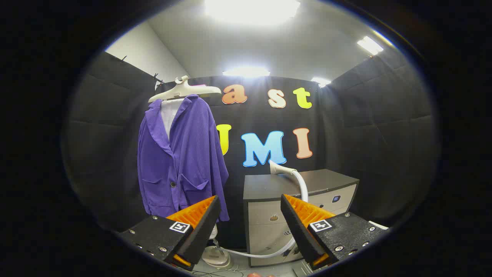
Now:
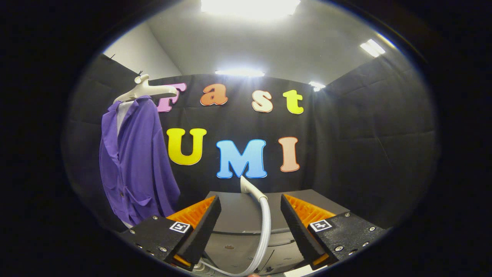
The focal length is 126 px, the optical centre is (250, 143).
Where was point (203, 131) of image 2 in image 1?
[228, 126]
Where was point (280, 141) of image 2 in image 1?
[294, 131]
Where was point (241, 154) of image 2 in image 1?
[263, 144]
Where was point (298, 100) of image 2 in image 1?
[306, 97]
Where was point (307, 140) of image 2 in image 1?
[317, 130]
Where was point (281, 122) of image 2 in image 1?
[294, 116]
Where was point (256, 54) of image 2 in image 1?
[260, 53]
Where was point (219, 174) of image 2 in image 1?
[245, 163]
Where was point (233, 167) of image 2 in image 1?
[257, 156]
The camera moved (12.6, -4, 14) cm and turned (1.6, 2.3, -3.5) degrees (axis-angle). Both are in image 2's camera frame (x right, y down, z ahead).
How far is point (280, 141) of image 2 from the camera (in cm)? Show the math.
Same point in image 1: (294, 131)
Lens distortion: small
Corrected for the turn = (294, 131) rotated by (-1.6, -2.3, 3.5) degrees = (289, 137)
Parallax in x = 289 - 280 = 9 px, too small to triangulate
Depth by eye ~ 88.2 cm
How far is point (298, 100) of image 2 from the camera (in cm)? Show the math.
Same point in image 1: (306, 97)
Lens distortion: too large to triangulate
Depth by eye ~ 94.4 cm
